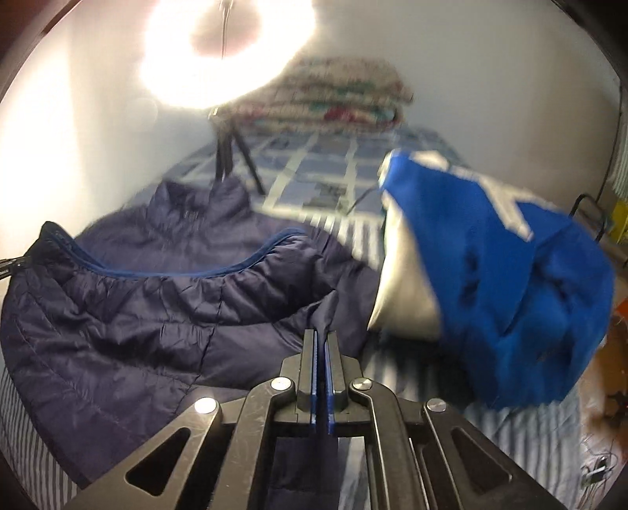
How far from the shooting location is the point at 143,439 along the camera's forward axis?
11.4 cm

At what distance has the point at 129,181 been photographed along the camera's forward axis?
1.823 ft

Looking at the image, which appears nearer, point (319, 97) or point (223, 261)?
point (223, 261)

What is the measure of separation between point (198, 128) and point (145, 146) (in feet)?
0.966

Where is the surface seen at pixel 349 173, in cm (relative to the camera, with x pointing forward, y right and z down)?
(51.7, 7.5, -20.6)

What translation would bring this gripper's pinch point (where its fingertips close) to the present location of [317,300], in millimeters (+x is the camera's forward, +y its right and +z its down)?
(101, 1, -2)

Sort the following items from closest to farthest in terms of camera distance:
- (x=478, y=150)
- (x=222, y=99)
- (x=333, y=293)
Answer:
1. (x=333, y=293)
2. (x=222, y=99)
3. (x=478, y=150)

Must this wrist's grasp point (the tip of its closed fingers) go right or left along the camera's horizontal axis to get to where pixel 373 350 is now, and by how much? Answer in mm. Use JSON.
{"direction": "right", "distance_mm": 51}

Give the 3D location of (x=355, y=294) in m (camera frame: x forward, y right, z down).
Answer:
(0.236, 0.040, 0.029)

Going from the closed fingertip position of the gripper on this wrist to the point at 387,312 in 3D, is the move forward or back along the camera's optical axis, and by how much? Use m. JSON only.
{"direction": "forward", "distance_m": 0.049}

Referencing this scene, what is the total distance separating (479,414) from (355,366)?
0.176 m

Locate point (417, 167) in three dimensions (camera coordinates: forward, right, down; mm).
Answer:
(206, 98, -94)

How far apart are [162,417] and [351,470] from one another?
0.150m

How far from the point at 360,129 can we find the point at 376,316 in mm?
785

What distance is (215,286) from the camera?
22.4cm

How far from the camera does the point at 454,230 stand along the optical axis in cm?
17.6

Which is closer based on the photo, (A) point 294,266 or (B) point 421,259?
(B) point 421,259

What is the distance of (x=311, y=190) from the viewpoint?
1.495 ft

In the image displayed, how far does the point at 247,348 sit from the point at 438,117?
4.863 ft

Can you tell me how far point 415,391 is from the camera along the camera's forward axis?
0.591 feet

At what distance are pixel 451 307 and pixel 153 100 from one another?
92.0cm

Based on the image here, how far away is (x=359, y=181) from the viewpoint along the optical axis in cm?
48.6

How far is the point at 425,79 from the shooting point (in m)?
0.937

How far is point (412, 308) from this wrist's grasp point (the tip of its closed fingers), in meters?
0.082

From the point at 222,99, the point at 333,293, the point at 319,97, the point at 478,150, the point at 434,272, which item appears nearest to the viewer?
the point at 434,272

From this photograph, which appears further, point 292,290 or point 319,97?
point 319,97

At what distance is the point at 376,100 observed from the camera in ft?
2.223
